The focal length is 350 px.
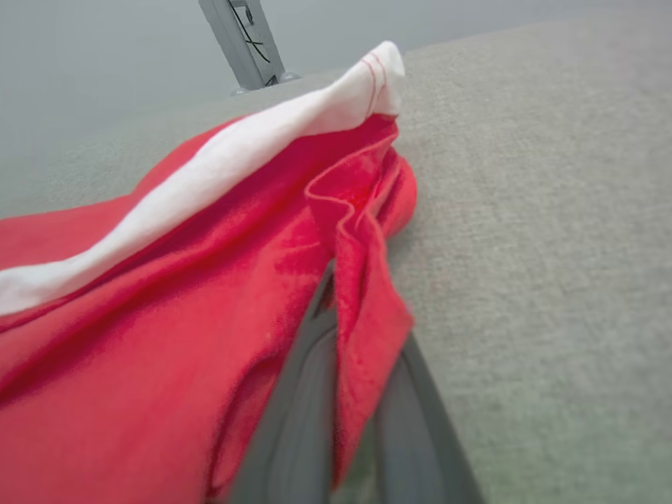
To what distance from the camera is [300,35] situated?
0.497 m

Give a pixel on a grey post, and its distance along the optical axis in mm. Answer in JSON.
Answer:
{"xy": [241, 35], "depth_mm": 505}

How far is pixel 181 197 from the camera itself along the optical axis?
114 mm

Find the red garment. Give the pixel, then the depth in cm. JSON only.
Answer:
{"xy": [123, 337], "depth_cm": 11.6}

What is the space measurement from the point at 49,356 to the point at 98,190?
0.119 meters

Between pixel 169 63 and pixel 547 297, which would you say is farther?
pixel 169 63

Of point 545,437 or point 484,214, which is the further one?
point 484,214

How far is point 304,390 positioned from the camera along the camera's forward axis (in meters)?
0.065

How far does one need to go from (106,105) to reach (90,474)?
63.5 cm

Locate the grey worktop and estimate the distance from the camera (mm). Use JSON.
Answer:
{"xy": [612, 245], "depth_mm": 102}

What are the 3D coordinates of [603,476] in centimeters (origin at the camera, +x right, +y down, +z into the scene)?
(6.0, 5.1, 7.1)

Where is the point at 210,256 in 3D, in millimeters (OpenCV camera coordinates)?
(-44, 1, 123)

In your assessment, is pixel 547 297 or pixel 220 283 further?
pixel 220 283

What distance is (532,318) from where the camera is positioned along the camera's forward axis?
95 millimetres

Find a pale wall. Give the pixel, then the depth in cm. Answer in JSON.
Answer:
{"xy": [52, 56], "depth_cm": 49.9}

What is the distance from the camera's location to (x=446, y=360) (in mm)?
94

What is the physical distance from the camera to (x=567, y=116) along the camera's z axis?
0.475 feet

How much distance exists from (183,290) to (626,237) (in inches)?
5.88

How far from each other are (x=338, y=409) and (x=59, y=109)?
718 millimetres

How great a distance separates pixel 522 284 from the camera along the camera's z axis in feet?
0.334

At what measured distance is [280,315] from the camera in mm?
101
